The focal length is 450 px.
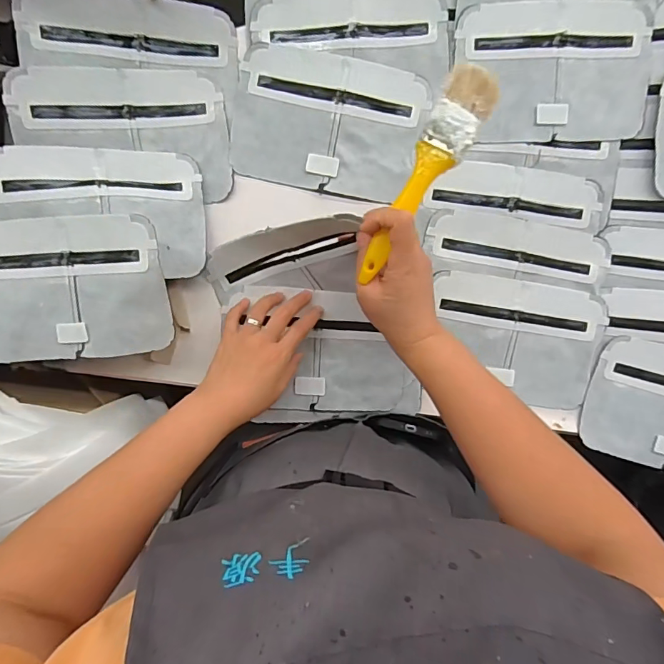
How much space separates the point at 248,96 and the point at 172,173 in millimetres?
111

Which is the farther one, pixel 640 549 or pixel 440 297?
pixel 440 297

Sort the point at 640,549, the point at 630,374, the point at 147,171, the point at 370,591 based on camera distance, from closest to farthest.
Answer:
1. the point at 370,591
2. the point at 640,549
3. the point at 147,171
4. the point at 630,374

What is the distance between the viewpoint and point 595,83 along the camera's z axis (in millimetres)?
462

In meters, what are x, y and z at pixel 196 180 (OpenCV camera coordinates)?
(-0.138, -0.155, 0.458)

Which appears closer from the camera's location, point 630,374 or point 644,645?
point 644,645

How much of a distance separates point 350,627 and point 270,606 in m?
0.033

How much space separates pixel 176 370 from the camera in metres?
0.491

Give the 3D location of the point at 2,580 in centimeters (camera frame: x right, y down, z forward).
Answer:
(-19.9, 15.0, 26.9)

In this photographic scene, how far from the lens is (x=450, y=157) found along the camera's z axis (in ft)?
1.126

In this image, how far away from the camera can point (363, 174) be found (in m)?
0.473

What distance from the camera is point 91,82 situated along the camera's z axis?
0.418 metres

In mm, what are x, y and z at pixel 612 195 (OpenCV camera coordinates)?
(292, -142, 483)

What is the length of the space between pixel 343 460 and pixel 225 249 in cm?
23.6

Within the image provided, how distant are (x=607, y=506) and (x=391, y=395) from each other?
23.2 cm

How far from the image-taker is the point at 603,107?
466mm

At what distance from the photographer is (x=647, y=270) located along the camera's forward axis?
495mm

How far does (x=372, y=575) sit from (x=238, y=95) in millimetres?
445

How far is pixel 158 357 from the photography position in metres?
0.481

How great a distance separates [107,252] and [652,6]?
579 mm

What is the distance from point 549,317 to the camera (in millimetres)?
493

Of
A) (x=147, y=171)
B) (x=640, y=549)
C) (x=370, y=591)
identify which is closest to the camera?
(x=370, y=591)
